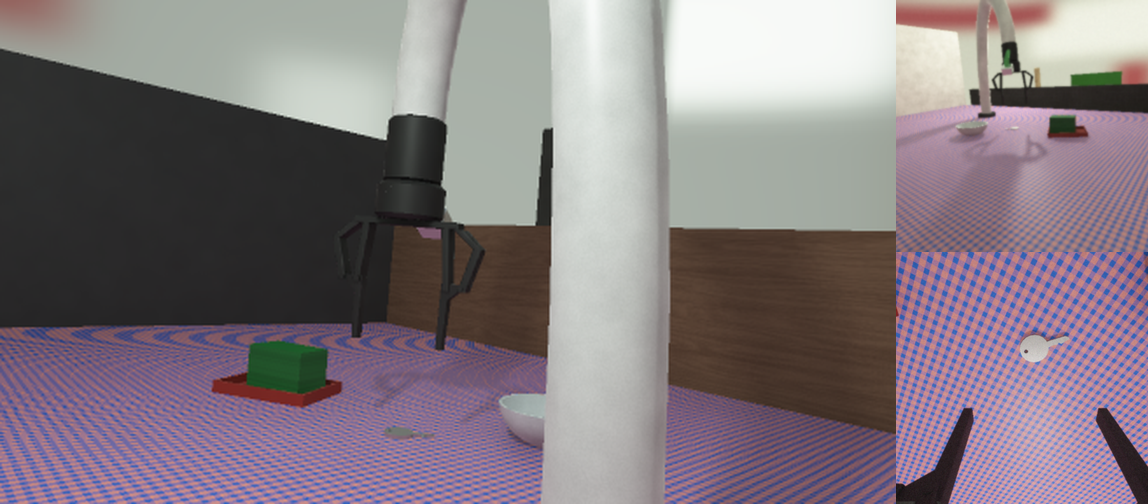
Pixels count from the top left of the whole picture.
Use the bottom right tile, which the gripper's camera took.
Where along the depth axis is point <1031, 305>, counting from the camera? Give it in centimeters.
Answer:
Roughly 18.5 cm from the viewpoint.
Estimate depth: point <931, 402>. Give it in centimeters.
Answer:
I'd estimate 23.4 cm.
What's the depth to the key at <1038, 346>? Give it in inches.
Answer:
7.8 in.
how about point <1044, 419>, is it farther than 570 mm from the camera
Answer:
No
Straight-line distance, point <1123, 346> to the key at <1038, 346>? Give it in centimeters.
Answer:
Just about 8.3 cm.
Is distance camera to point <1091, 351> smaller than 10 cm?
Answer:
No
